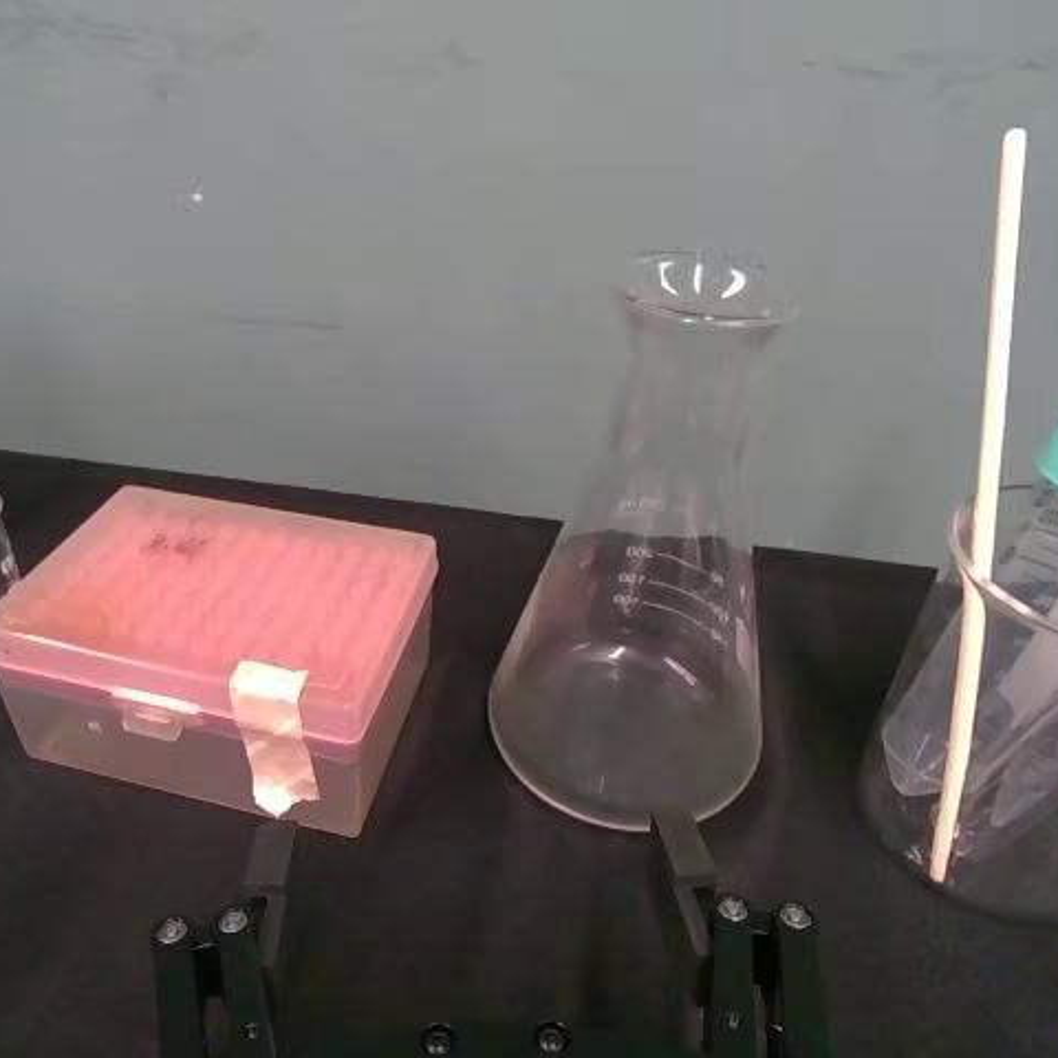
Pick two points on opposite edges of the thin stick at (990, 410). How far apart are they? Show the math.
Actual span ≈ 19.8 cm
Endpoints: (944, 879), (1019, 129)
Span in the image = √((1019 - 944)² + (879 - 129)²) = 754 px
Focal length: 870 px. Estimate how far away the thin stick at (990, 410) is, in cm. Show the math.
Distance from the camera = focal length × actual span / span in the image = 870 × 19.8 / 754 = 22.8 cm
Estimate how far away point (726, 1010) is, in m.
0.135
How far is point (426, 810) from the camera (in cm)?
25.9
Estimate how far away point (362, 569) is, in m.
0.273
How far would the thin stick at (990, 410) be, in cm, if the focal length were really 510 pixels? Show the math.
Distance from the camera = focal length × actual span / span in the image = 510 × 19.8 / 754 = 13.4 cm
